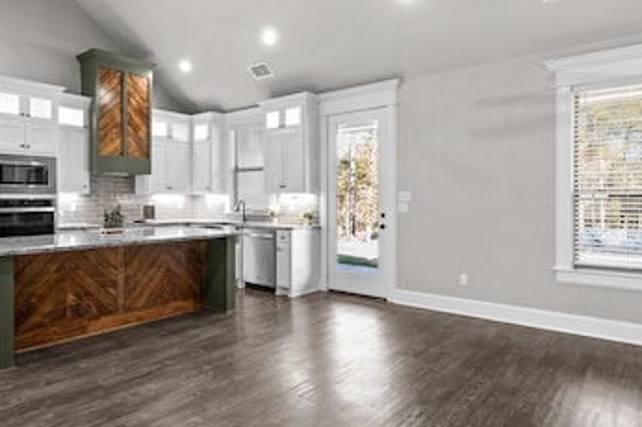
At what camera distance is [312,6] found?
200 inches

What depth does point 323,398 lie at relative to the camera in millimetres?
3177

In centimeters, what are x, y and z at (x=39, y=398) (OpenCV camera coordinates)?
(-182, 118, 300)

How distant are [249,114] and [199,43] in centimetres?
140

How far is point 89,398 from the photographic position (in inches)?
119

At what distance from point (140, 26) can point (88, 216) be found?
2758mm

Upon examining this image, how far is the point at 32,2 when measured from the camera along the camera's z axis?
5.83 meters

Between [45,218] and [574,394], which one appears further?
[45,218]

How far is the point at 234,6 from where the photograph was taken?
212 inches

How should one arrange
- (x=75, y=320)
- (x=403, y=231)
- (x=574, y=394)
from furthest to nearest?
(x=403, y=231) → (x=75, y=320) → (x=574, y=394)

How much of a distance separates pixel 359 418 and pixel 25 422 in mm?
1928

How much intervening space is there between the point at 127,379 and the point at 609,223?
4.45 meters

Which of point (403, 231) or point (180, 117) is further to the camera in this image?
point (180, 117)

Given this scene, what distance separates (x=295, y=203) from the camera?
7.03m

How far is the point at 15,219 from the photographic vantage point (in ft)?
17.2

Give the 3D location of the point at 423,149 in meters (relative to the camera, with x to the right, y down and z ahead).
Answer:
(1.17, -0.77, 5.75)

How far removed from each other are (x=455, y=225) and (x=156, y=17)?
4581 millimetres

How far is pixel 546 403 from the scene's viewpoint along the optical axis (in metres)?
3.26

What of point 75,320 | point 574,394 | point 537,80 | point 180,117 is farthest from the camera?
point 180,117

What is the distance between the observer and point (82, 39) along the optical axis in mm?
6434

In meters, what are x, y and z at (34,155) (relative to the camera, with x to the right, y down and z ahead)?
(-3.49, -0.71, 5.46)

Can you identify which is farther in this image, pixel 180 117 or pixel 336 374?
pixel 180 117

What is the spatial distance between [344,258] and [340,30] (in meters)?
2.93
